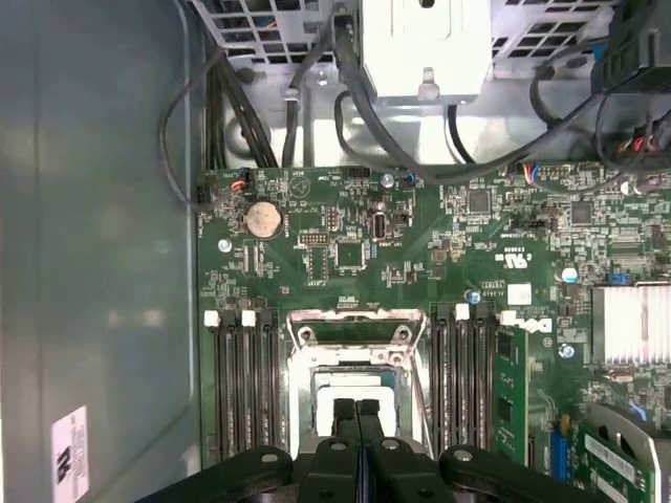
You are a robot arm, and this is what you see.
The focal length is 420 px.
What depth would a depth sensor at the camera report for the point at 501,70? Use cm. Answer: 24.9 centimetres
Tell me the distance between the camera and the point at 452,350. Use cm. Answer: 23.3 centimetres
Check which of the point at 392,423 and the point at 77,116 is farther from the camera. Answer: The point at 392,423
Checking: how far is the point at 203,140 from my camera right now? Use cm. Answer: 25.4 centimetres
What distance is there between the point at 501,70 and the point at 545,458? Use cm. Answer: 22.9 centimetres
How far does the point at 513,282 lie from the point of view of this shot? Use cm. Answer: 23.5 centimetres
Checking: how far is the point at 545,458 from my camera right now? Use cm. Answer: 23.5 centimetres
distance from the point at 392,423 to the point at 203,140? Use cm. Answer: 19.9 centimetres
